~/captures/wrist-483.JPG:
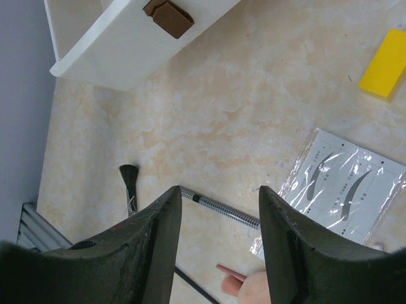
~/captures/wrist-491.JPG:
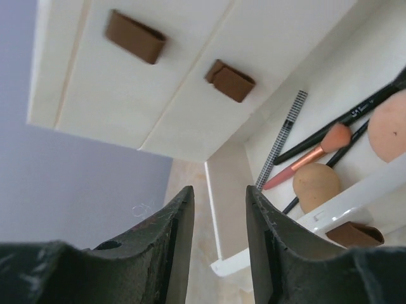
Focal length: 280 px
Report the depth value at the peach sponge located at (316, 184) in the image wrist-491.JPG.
20.7 cm

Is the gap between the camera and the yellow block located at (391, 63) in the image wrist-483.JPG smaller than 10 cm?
no

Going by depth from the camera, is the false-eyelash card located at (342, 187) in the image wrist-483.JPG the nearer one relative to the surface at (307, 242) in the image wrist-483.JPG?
no

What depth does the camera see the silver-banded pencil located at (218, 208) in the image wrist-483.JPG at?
32.5 cm

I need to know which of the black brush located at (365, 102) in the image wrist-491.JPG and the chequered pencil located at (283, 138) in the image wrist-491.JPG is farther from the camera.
the chequered pencil

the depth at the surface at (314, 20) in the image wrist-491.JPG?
18.7 cm

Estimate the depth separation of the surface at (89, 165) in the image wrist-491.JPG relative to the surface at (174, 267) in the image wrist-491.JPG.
50.5 cm

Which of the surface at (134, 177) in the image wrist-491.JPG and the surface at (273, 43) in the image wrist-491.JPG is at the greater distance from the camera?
the surface at (134, 177) in the image wrist-491.JPG

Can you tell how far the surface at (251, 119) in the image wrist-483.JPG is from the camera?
30.7 cm

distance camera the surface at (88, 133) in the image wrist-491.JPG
26.2 cm

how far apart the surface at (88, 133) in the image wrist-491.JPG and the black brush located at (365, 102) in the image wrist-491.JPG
24.5 cm

